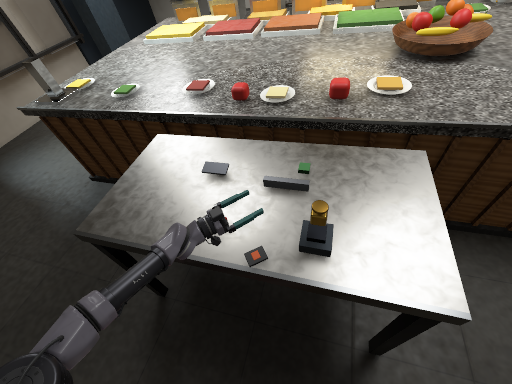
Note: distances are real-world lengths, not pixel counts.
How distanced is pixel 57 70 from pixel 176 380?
201.66 inches

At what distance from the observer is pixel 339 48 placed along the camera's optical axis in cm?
205.9

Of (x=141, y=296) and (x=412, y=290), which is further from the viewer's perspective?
(x=141, y=296)

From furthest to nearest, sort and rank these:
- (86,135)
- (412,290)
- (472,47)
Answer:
(86,135) → (472,47) → (412,290)

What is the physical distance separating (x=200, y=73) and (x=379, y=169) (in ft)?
5.54

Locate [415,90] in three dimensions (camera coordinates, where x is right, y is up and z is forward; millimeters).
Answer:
(987, 628, 1480)

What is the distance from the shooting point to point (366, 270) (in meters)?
0.86

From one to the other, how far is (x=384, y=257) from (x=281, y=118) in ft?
3.08

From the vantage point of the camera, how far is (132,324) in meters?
1.65

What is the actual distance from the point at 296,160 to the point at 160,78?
5.210 ft

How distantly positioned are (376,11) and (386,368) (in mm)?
2984

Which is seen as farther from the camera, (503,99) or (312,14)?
(312,14)

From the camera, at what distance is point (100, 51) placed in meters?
4.50

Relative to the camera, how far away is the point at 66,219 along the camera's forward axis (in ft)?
7.84

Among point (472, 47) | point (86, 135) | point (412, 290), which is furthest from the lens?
point (86, 135)

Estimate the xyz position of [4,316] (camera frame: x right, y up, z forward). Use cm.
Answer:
(-189.8, -94.0, 180.5)

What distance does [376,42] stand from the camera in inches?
80.48

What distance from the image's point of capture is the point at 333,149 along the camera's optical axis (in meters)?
1.31

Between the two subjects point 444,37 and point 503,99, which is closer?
point 503,99

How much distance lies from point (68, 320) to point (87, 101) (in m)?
2.11

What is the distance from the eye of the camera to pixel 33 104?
2.09m

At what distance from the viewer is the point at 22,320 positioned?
1767 mm

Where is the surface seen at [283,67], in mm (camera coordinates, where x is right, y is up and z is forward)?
(224, 1013, 1946)
